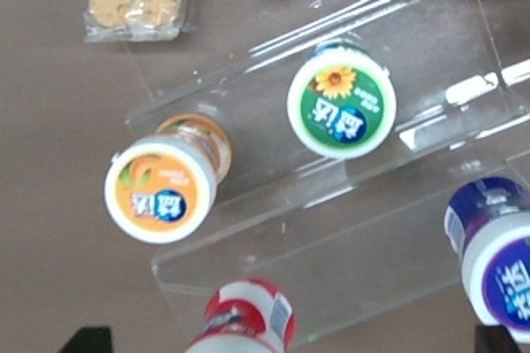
1. What move in the plane perpendicular to the gripper's axis makes the tool tip face the green gum head-on?
Right: 1.0 centimeters; up: 4.2 centimeters.
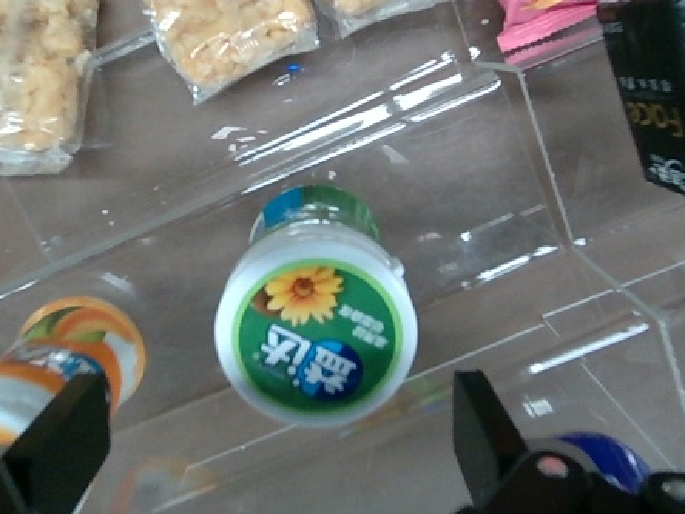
2. What move in the plane perpendicular to the gripper's axis makes the tool tip face the orange-lidded bottle head-on?
Left: 7.7 centimeters; down: 1.1 centimeters.
